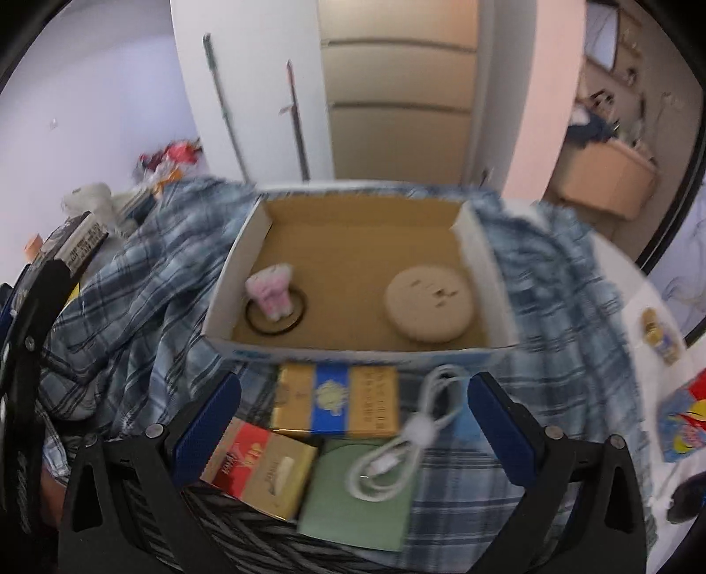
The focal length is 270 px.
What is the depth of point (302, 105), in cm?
120.6
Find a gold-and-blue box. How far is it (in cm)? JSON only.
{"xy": [336, 402], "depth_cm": 17.6}
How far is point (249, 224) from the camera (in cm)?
27.2
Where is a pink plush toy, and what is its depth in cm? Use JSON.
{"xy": [272, 292], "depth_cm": 23.3}
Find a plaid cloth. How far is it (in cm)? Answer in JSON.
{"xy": [565, 309], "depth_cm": 22.2}
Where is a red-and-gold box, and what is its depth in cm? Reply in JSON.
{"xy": [260, 468], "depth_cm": 13.9}
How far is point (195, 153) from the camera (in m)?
2.424
